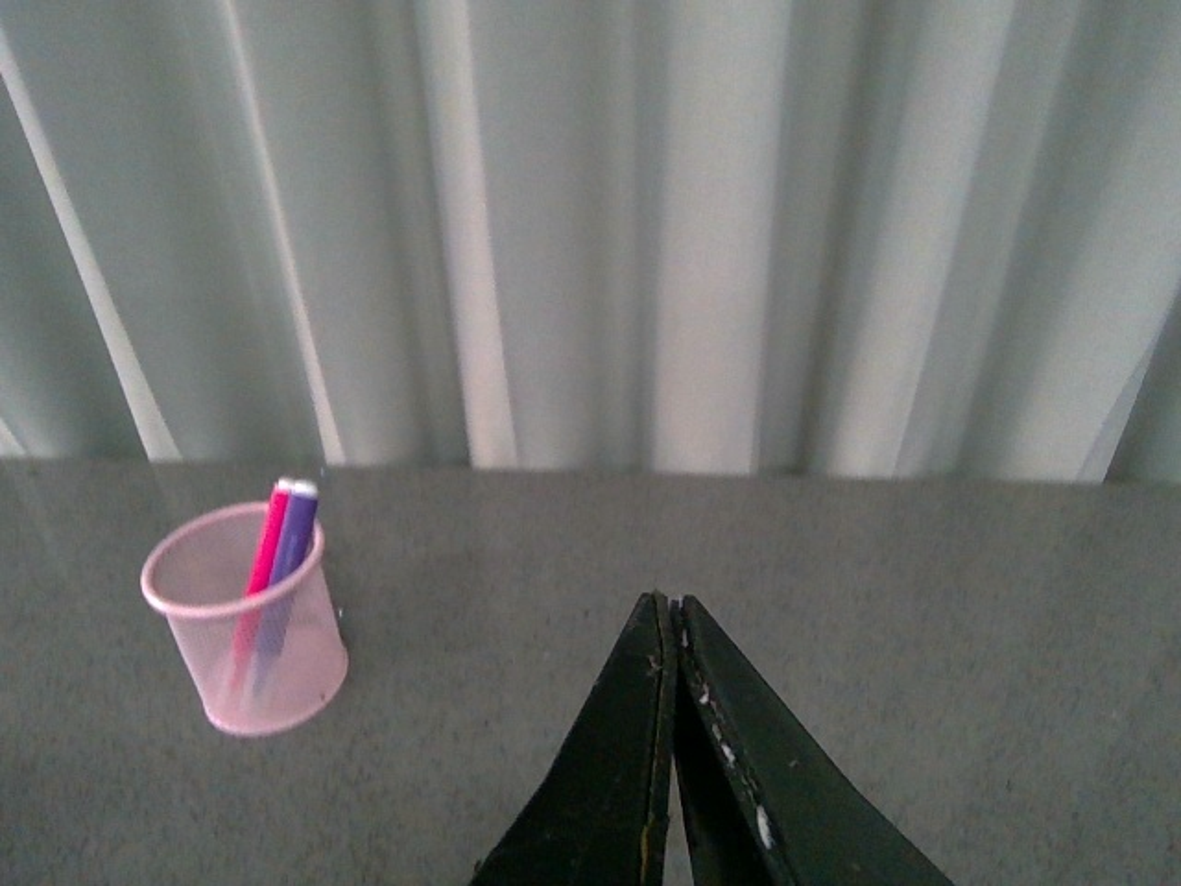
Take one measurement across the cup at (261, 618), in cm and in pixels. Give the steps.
Physical span ≈ 13.1 cm
Opposite edges: (209, 514), (310, 717)
Span in pixels = √((310 - 209)² + (717 - 514)²) = 227 px
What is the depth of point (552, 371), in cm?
61.2
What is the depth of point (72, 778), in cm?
38.5
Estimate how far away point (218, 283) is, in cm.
61.4
